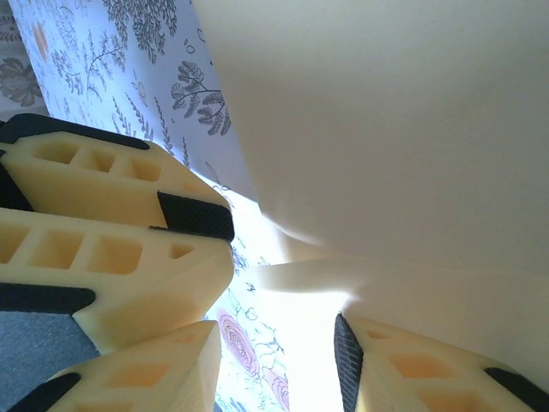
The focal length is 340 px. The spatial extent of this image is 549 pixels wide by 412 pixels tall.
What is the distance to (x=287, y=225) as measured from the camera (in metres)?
0.105

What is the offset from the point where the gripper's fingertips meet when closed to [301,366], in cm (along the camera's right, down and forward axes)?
(0.8, 2.7, 3.6)

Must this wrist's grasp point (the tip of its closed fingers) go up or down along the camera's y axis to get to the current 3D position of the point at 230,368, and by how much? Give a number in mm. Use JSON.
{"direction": "down", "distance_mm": 66}

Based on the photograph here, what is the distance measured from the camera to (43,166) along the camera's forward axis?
0.087m

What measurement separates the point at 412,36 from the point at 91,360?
8.6 centimetres

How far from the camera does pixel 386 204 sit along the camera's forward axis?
7.2cm

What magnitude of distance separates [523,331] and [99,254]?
8.6cm

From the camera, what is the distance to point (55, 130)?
10.1cm

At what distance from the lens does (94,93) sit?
0.243 m

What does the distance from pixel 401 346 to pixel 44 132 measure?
0.112 m

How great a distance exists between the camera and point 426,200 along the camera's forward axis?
2.54 inches

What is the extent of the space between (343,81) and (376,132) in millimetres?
13

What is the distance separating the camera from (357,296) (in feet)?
0.296

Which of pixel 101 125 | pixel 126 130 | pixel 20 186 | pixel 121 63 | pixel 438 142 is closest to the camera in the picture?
pixel 438 142

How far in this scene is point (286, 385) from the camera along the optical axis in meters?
0.148

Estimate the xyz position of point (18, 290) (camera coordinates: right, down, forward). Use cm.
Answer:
(-4.8, 1.6, 6.1)

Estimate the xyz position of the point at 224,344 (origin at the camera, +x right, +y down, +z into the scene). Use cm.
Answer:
(-3.1, 8.3, 19.8)

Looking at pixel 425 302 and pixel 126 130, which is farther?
pixel 126 130

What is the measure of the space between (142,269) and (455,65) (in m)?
0.072

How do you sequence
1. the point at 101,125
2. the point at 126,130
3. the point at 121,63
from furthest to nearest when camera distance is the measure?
the point at 101,125
the point at 126,130
the point at 121,63

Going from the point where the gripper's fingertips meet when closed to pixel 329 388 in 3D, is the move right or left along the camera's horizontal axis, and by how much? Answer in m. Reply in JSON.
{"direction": "right", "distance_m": 0.018}

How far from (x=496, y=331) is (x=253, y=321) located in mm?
107

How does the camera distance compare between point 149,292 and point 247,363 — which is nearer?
point 149,292

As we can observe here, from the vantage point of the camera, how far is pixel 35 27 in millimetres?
346

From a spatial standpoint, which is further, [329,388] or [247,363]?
[247,363]

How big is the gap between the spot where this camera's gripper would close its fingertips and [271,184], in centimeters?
4.4

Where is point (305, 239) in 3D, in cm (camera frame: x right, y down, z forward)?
(0.9, 1.0, 10.0)
